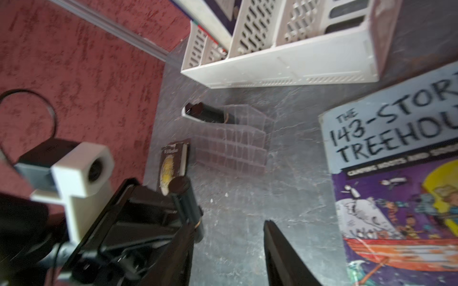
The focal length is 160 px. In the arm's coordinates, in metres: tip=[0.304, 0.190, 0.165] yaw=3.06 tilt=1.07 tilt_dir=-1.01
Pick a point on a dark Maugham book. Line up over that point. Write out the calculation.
Dark Maugham book: pixel (175, 152)
Going straight down, the gripper lands at: (320, 213)
Offset right in the picture ≈ -0.349 m
Offset up in the picture ≈ 0.127 m
Picture right, in the arm's axes = (cos(yaw), sin(yaw)) = (cos(3.06), sin(3.06)) = (-0.997, 0.082)
Picture up, in the arm's axes = (-sin(yaw), cos(yaw)) = (-0.082, -0.997)
Move = offset right × picture right + offset up × picture up = -0.349 × (-0.997, 0.082) + 0.127 × (-0.082, -0.997) = (0.338, -0.155) m
Goal = tip + move = (0.304, 0.190) + (0.338, -0.155) = (0.642, 0.035) m
Distance to move = √(0.338² + (-0.155)²) = 0.372 m
Already lined up (within 0.02 m)? 0.372 ≥ 0.02, so no
